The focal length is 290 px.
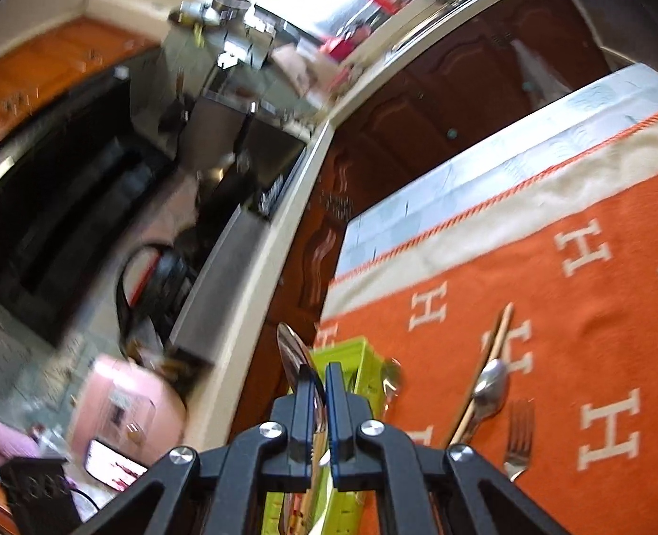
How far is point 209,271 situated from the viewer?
20.52 inches

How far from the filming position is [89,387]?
330 millimetres

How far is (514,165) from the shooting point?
0.953 feet

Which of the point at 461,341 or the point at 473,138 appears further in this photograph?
the point at 473,138

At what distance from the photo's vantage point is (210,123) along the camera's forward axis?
918 mm

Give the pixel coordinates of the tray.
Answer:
(355, 363)

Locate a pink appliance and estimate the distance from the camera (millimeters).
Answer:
(123,401), 351 millimeters

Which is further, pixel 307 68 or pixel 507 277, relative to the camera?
pixel 307 68

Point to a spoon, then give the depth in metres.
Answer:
(490, 388), 0.179 metres

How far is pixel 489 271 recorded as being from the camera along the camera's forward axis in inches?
9.89

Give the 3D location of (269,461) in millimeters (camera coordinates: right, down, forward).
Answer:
(-16, 53, 66)

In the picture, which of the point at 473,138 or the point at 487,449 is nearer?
the point at 487,449

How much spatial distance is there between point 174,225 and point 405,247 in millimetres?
981

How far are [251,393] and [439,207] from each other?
1.346ft

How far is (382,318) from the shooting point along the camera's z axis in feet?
1.13

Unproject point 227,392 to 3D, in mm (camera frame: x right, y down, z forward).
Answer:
(-155, 189, 396)

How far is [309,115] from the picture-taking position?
1.15m

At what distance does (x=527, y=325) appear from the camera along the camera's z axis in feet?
0.63

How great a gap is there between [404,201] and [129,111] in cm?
121.7

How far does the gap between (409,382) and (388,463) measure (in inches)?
8.50
